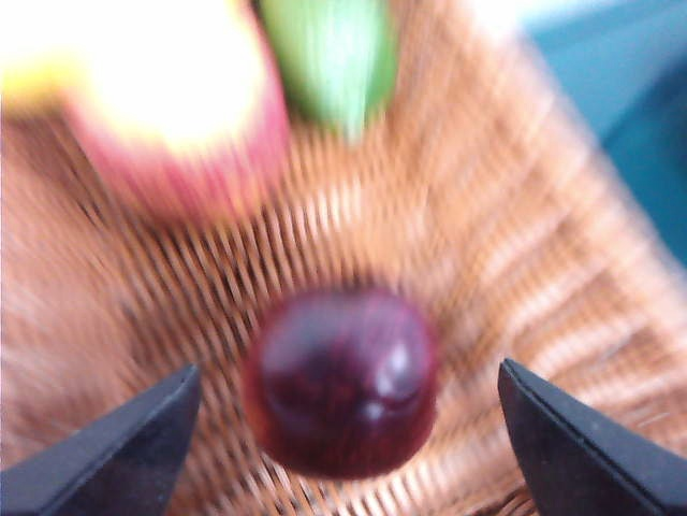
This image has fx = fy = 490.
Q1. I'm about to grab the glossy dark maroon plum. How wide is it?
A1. 2.2 in

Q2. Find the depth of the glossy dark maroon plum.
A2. 5.1 in

